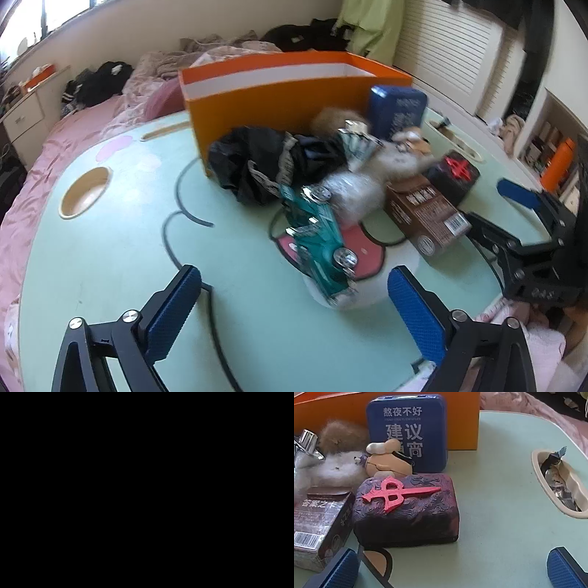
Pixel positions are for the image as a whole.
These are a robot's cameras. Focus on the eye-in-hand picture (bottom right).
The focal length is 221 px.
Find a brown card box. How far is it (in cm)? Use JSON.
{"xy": [315, 526], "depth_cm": 10.7}
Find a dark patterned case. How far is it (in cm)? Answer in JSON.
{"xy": [409, 511], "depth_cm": 11.7}
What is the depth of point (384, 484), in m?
0.127
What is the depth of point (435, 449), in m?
0.183
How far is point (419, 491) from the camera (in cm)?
12.3
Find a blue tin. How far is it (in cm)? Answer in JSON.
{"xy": [407, 435], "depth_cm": 17.5}
